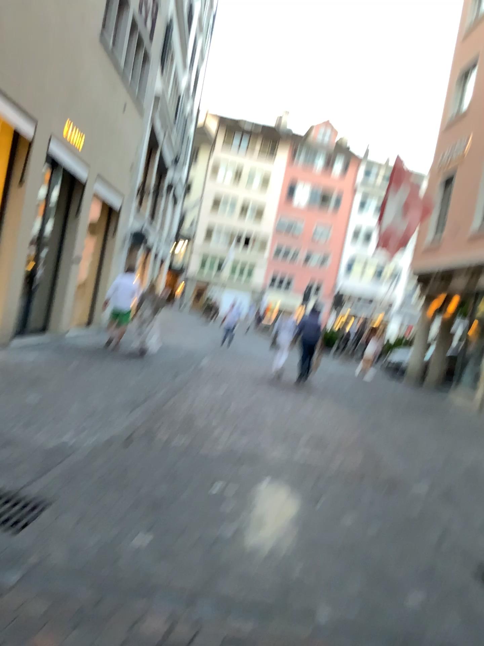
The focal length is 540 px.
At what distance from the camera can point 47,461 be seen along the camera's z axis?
11.4 ft

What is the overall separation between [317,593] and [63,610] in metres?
1.11

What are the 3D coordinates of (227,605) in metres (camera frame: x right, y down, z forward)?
(-0.06, 1.24, 2.29)

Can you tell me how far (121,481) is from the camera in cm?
319

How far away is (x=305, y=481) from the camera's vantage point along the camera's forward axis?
337cm

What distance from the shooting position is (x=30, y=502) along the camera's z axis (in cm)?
290

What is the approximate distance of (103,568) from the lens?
226cm

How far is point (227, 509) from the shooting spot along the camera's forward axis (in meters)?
2.95

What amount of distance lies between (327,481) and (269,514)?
592 mm

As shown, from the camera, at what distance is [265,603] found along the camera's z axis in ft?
7.45

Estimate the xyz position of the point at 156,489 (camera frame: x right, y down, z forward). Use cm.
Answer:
(-49, 101, 312)

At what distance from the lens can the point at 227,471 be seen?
11.3 ft

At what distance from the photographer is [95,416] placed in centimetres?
425

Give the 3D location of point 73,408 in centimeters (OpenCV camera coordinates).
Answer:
(-136, 75, 433)
